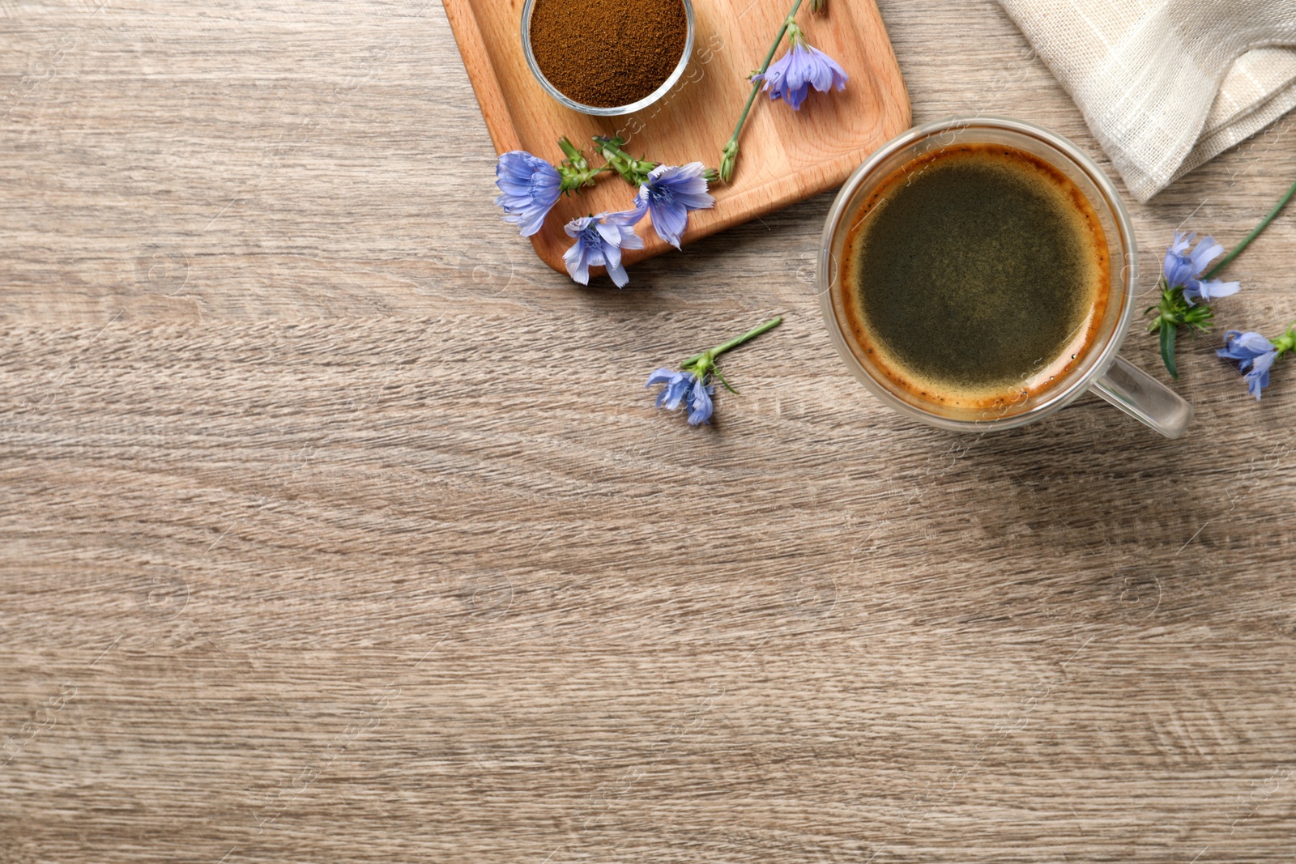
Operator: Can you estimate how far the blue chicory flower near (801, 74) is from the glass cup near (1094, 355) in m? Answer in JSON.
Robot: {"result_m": 0.117}
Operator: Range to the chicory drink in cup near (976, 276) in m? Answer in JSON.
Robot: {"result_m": 0.338}
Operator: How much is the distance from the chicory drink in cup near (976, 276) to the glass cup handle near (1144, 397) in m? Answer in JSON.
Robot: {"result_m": 0.057}
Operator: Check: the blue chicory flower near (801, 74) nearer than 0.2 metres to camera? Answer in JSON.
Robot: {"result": false}
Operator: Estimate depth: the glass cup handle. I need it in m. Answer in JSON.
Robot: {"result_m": 0.334}
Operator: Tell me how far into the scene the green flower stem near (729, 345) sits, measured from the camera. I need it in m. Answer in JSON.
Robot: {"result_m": 0.369}
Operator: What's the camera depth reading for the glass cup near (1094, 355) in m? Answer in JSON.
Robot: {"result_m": 0.339}
